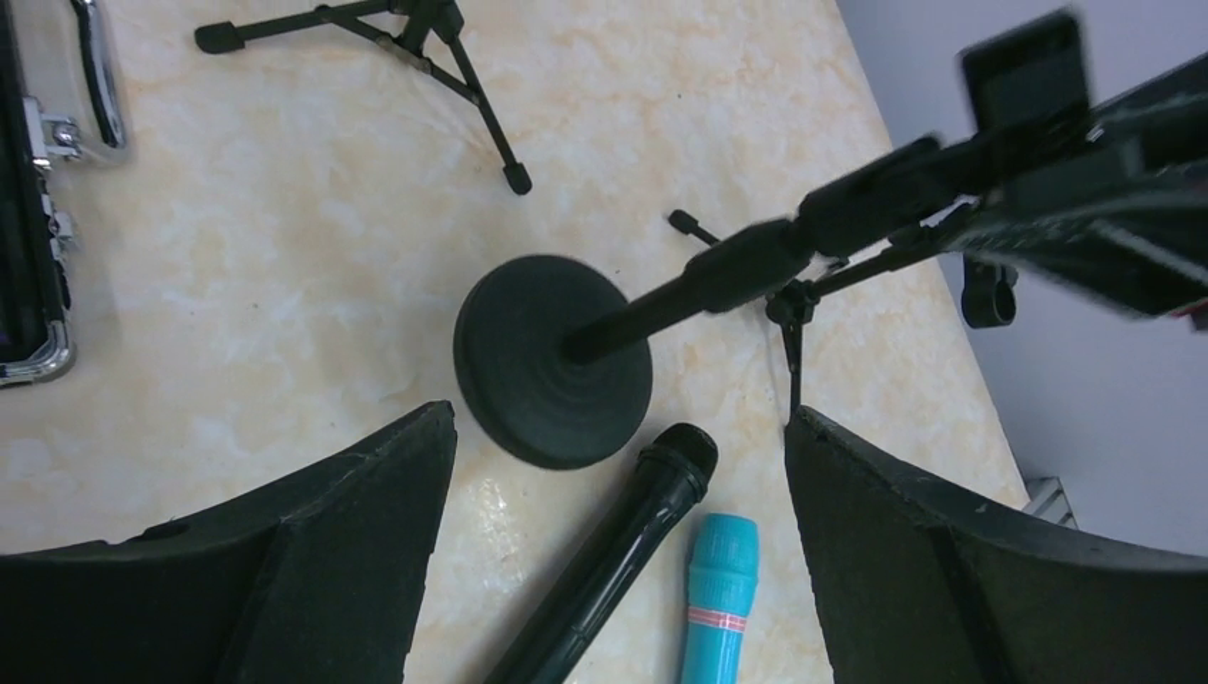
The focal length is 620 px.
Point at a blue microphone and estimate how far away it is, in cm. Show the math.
Pixel: (722, 570)
Edges: (688, 597), (752, 602)
Size in the image = sqrt((752 - 688)^2 + (602 - 597)^2) = 64 px
Real size: about 4.0 cm
Distance from the camera = focal length * real size / size in the image = 620 * 4.0 / 64 = 38.8 cm
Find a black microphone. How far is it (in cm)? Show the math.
Pixel: (677, 462)
Edges: (581, 547), (631, 582)
Size in the image = sqrt((631 - 581)^2 + (582 - 547)^2) = 61 px
Real size: about 3.5 cm
Distance from the camera = focal length * real size / size in the image = 620 * 3.5 / 61 = 35.6 cm
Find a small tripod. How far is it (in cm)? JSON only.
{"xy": [232, 36], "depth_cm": 33.0}
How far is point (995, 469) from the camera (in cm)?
67.8
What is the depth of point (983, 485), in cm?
65.6
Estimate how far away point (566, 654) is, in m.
0.326
